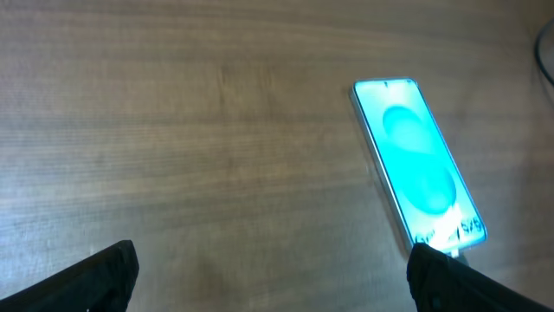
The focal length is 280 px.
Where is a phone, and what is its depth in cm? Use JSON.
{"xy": [429, 198], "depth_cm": 21.1}
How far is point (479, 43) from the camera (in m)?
0.332
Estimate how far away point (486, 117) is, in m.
0.281
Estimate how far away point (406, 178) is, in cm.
21.2
